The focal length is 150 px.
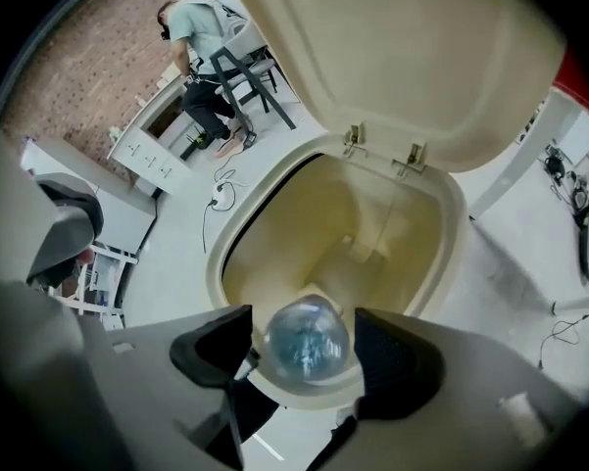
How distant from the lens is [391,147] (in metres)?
0.116

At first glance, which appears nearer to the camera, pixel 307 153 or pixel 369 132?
pixel 369 132

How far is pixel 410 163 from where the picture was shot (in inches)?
4.42

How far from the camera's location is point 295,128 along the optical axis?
0.858 metres

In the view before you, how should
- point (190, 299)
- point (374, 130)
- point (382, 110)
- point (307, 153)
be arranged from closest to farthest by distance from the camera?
point (382, 110) → point (374, 130) → point (307, 153) → point (190, 299)

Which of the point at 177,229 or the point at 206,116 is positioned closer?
the point at 206,116

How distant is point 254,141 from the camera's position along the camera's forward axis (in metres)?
0.979

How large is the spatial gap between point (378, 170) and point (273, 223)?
0.150m

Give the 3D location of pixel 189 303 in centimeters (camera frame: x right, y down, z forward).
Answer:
(-58.4, 37.3, 68.7)

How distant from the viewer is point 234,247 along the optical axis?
6.93 inches

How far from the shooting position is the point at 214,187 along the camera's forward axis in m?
0.889

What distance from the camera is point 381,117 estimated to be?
0.323 feet

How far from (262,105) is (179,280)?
1761mm

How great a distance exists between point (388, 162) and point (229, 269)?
0.730 ft

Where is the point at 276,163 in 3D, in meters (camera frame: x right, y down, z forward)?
(-0.022, -0.087, 0.167)

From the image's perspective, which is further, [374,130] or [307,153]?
[307,153]

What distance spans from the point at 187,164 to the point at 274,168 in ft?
6.189

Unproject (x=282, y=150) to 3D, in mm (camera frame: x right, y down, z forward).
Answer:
(-73, -507, 811)

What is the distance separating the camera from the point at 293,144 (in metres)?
0.799

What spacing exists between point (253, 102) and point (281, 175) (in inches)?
79.77

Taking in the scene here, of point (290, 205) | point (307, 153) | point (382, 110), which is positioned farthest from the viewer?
point (290, 205)

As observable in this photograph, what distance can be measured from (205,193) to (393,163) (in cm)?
115.3

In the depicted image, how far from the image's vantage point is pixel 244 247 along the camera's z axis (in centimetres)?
19.0
